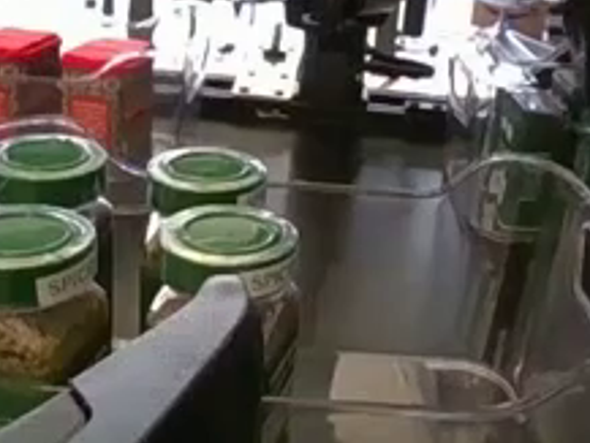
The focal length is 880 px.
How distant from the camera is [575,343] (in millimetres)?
342

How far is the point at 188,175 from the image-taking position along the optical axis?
0.925ft

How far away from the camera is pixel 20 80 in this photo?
53.9 centimetres

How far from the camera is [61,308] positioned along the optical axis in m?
0.268

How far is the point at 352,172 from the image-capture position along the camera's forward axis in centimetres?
64.9

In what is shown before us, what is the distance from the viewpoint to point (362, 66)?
73.5 cm

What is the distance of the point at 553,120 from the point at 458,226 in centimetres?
16.1

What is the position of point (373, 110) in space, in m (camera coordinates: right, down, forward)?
(0.067, -0.093, 0.723)

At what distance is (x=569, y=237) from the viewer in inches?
13.92

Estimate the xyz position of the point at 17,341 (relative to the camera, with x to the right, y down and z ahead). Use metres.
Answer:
(-0.078, 0.034, 0.262)

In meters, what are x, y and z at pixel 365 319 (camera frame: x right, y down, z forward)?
(0.034, 0.045, 0.409)

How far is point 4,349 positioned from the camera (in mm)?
262

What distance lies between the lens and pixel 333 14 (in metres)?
0.711
